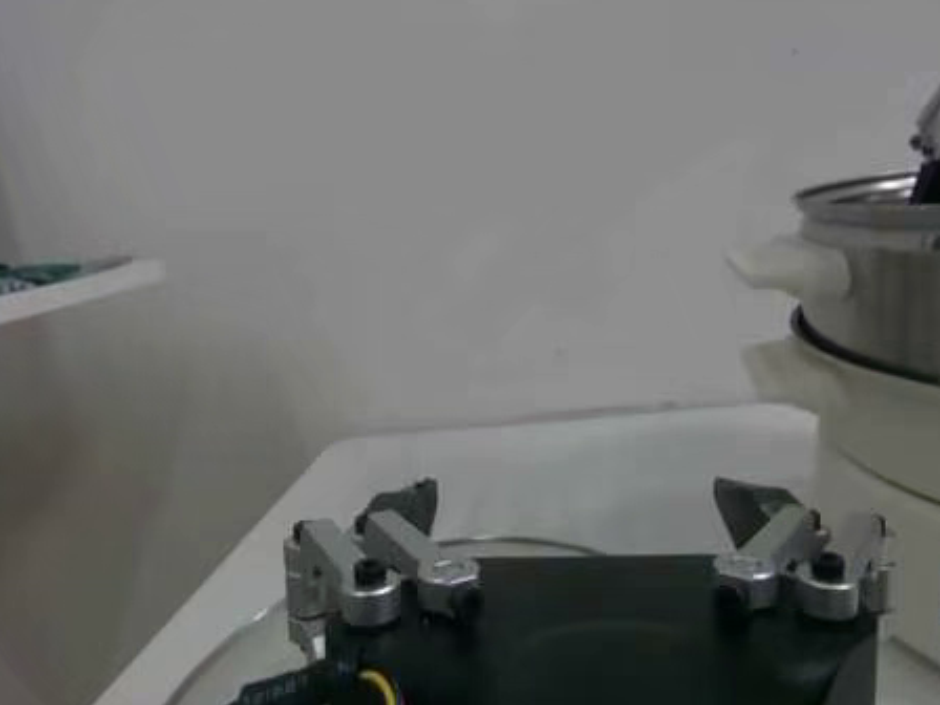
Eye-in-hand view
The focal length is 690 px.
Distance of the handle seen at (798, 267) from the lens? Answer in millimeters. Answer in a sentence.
From where the picture was taken, the handle seen at (798, 267) is about 328 mm away.

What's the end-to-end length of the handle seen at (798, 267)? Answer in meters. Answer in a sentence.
Taking its longest dimension, the handle seen at (798, 267) measures about 0.054 m.

